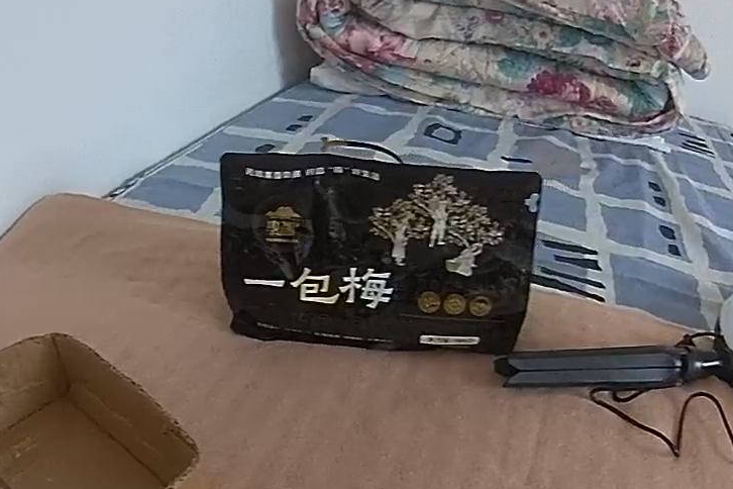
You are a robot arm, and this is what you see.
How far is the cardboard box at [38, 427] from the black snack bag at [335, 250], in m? It comes to 0.252m.
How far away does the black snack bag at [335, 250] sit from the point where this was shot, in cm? It's 46.2cm away.
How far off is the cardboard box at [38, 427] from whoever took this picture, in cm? About 41.3cm.
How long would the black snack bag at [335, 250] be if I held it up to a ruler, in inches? Best guess, 9.3in.
